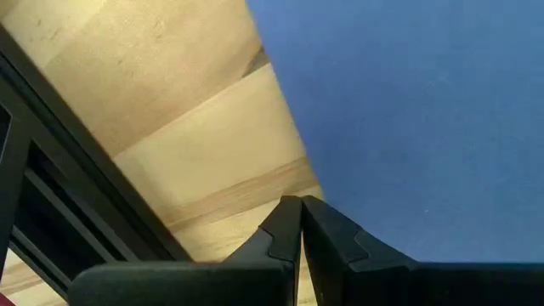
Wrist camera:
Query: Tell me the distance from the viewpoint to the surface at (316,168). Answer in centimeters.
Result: 9.9 centimeters
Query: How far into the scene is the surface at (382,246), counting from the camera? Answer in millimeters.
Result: 63 millimeters
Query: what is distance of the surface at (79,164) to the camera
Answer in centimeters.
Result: 11.7 centimeters
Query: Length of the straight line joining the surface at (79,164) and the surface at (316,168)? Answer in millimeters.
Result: 100 millimeters
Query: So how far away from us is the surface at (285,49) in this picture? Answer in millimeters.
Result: 83 millimeters
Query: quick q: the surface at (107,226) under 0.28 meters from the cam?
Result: yes
